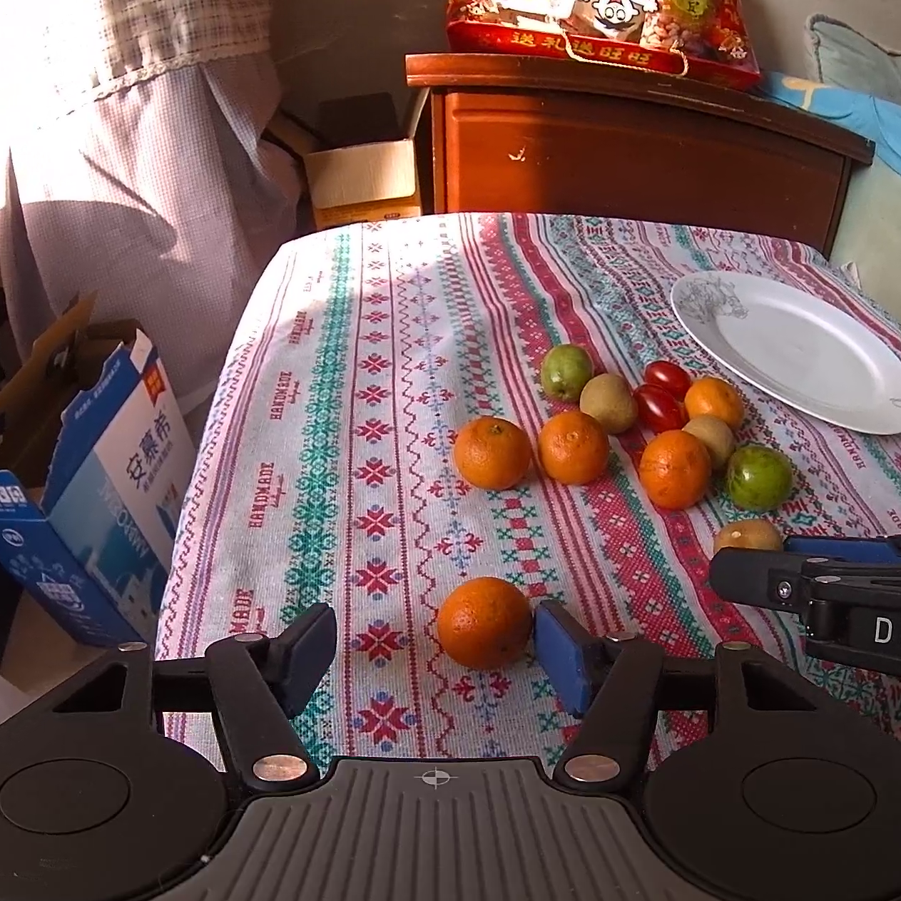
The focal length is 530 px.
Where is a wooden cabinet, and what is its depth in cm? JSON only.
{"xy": [637, 149], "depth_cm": 39.4}
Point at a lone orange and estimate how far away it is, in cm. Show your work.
Pixel: (484, 623)
Edge pixels: (484, 576), (484, 670)
Apparent size = 670 − 576 = 94 px
True size ≈ 2.9 cm
Distance = focal length × true size / apparent size = 530 × 2.9 / 94 = 16.4 cm
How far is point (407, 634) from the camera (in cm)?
17.4
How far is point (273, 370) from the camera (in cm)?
28.5
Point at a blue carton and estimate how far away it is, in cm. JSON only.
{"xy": [79, 491], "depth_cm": 37.6}
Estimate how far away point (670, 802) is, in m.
0.051
